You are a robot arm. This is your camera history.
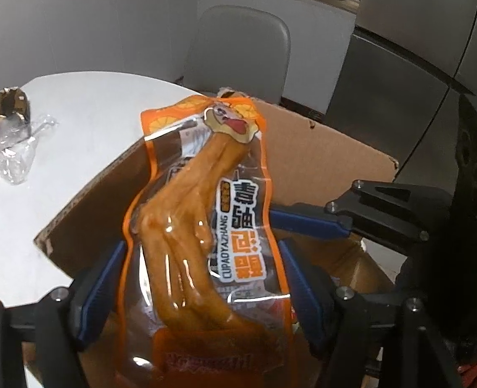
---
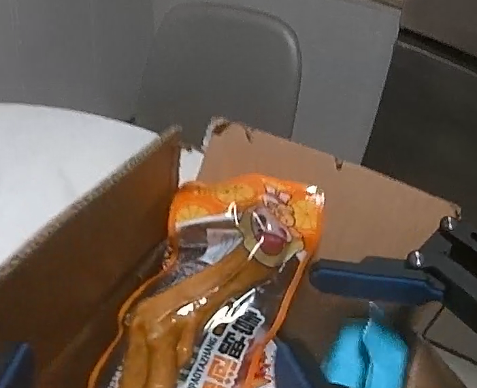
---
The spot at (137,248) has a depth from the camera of 0.199 m.
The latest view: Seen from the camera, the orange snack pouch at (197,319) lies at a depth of 0.185 m.
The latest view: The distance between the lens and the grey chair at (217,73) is 1.029 m.
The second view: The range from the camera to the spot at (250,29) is 0.975 m.
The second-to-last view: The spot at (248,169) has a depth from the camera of 0.145 m.
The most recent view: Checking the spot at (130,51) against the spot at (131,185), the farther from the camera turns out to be the spot at (130,51).
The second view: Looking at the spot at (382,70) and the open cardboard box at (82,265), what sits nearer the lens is the open cardboard box at (82,265).
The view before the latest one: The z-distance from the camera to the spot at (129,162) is 0.128 m.
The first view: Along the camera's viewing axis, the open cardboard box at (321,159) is 0.188 m out.
